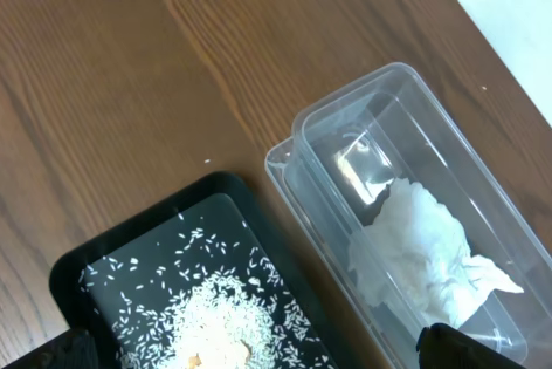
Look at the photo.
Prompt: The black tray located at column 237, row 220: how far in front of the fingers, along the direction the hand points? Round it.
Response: 11 inches

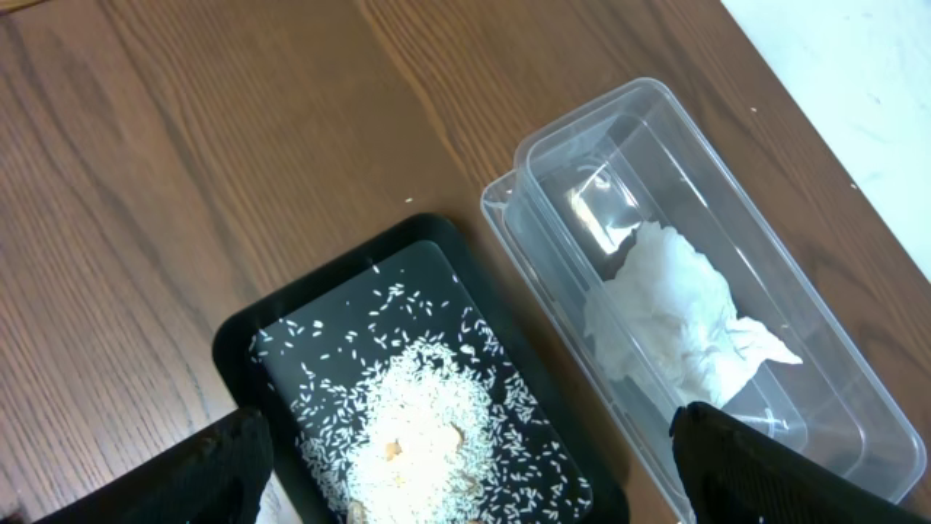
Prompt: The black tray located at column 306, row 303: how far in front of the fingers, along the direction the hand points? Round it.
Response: 10 inches

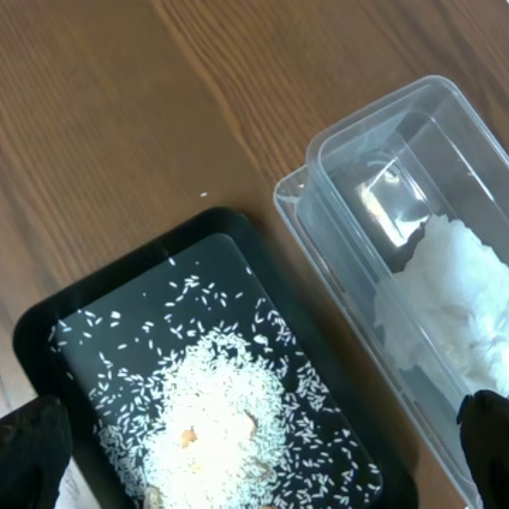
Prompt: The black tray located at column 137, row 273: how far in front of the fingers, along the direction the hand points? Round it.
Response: 10 inches

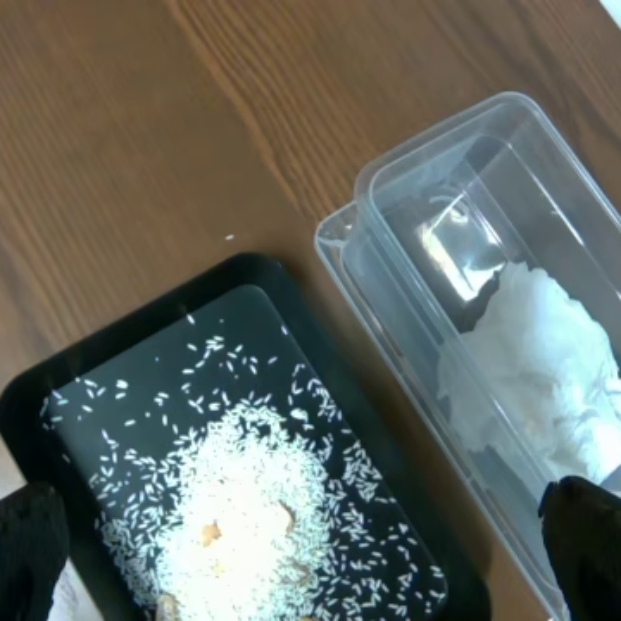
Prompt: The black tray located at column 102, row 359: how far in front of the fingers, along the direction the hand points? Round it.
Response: 9 inches

